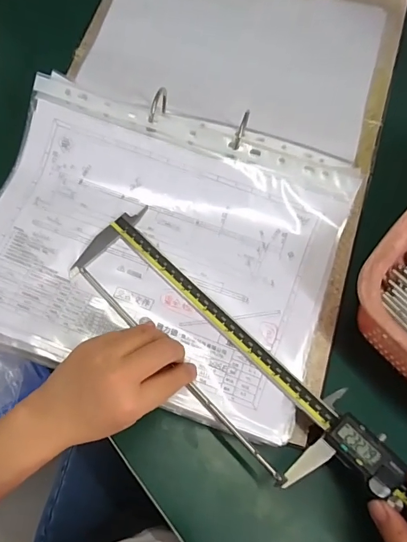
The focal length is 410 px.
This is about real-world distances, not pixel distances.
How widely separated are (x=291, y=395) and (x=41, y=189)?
28.9 centimetres

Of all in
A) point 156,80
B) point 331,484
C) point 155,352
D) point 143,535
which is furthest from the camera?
point 156,80

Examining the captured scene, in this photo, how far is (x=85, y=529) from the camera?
1.495 feet

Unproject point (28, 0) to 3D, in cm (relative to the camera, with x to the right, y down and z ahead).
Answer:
(-26.9, -39.6, 65.8)

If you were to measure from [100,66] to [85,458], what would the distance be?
465 mm

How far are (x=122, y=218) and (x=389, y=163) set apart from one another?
0.511 metres

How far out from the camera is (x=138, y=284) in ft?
1.183

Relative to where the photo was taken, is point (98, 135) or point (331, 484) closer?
point (331, 484)

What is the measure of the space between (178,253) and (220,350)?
0.095 metres

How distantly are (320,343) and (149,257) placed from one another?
170mm

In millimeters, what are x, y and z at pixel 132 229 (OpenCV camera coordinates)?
(-67, -34, 381)

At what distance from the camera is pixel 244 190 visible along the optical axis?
0.400 meters

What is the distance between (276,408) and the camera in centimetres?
32.7

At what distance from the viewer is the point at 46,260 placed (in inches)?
14.14

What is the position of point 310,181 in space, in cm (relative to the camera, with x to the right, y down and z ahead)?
(8.7, -7.2, 40.0)

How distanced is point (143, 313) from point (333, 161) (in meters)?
0.240

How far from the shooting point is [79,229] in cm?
37.9

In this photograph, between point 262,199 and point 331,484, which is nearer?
point 331,484

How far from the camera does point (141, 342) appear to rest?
0.286 m

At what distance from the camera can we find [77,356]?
0.925 ft

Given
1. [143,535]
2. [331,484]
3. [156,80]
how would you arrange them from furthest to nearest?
1. [156,80]
2. [143,535]
3. [331,484]

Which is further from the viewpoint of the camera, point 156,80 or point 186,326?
point 156,80

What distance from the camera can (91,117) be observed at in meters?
0.398
